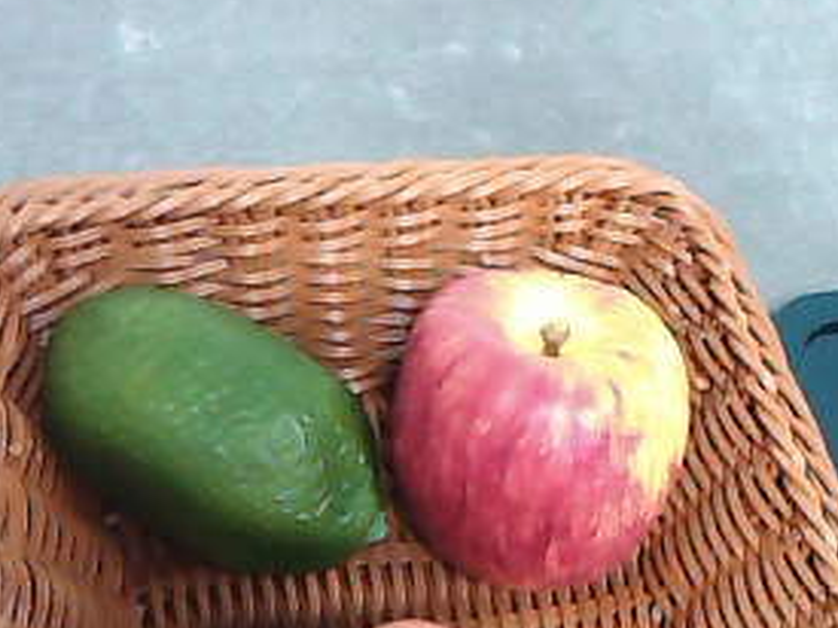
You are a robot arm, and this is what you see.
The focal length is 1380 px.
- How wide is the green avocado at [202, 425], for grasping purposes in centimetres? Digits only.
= 5.2
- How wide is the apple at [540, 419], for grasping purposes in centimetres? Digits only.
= 6.7
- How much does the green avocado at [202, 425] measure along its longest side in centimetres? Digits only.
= 8.7
